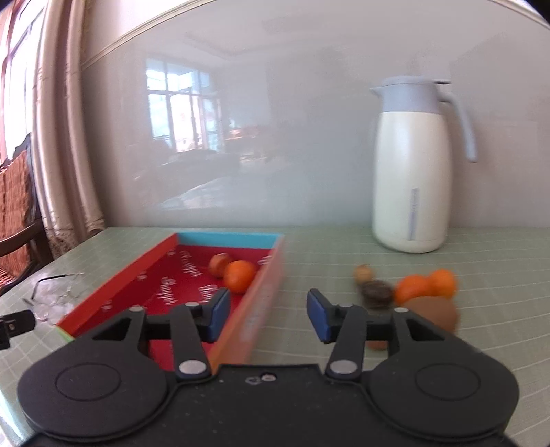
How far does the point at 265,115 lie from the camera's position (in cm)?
46.0

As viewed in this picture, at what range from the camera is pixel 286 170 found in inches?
19.26

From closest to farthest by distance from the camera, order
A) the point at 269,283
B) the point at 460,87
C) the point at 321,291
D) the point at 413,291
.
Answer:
1. the point at 413,291
2. the point at 269,283
3. the point at 321,291
4. the point at 460,87

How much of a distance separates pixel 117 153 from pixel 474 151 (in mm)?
797

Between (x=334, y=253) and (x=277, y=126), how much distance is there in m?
0.26

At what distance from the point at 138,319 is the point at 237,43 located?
21.06 inches

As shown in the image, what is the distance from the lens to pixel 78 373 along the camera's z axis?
4.4 cm

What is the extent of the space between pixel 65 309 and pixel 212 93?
1.585 feet

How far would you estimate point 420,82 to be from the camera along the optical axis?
26.3cm

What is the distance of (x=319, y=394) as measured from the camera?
48 mm

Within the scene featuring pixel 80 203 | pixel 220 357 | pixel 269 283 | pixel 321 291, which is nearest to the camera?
pixel 220 357

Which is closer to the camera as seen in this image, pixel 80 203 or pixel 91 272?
pixel 91 272

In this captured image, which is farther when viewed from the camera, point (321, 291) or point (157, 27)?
point (157, 27)

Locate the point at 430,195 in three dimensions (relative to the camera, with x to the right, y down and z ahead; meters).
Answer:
(0.224, -0.054, 0.307)

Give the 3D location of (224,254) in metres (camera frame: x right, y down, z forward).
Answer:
(-0.061, 0.027, 0.345)

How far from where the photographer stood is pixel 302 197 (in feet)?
1.64

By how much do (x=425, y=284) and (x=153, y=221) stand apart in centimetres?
63.1

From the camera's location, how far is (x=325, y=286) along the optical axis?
1.008 ft

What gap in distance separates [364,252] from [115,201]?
2.219 feet

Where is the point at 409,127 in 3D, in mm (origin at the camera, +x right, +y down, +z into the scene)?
(192, -147, 292)

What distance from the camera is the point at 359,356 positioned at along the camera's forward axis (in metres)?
0.06

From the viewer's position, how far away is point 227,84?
453mm

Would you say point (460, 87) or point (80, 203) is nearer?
point (460, 87)
